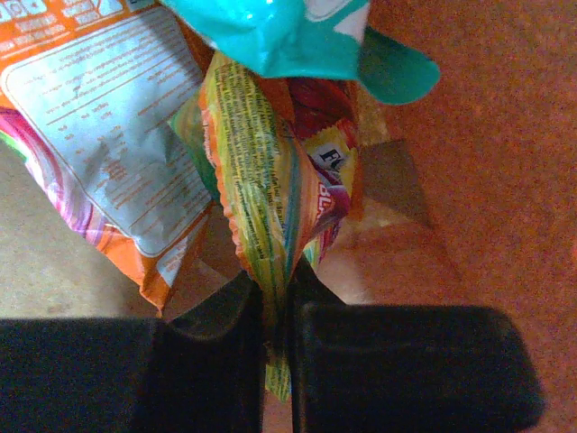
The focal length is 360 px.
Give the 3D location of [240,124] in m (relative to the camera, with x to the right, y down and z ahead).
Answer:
(-0.015, -0.024, 0.097)

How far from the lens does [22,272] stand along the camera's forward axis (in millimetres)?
159

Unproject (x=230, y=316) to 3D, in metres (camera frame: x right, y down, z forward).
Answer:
(-0.015, 0.023, 0.079)

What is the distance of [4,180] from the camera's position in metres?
0.150

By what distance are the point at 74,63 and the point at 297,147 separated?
0.064 meters

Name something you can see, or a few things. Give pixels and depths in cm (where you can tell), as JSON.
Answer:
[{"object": "orange packet", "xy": [99, 153]}, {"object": "teal packet", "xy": [297, 36], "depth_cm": 6.9}, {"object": "yellow-green snack packet", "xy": [261, 198], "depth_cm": 9.8}]

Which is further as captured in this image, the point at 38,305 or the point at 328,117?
the point at 38,305

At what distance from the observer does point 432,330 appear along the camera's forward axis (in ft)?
0.109

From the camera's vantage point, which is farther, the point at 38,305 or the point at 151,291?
the point at 38,305

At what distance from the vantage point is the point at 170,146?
0.116 metres

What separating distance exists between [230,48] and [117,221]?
64mm

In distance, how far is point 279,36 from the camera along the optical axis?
0.226 ft

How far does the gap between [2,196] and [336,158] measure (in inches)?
5.61

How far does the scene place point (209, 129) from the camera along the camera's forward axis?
99 mm

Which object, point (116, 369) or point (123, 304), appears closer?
point (116, 369)

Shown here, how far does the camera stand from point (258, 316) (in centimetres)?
7.9

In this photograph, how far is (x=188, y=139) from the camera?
112 millimetres

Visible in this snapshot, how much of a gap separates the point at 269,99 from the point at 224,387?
3.02 inches
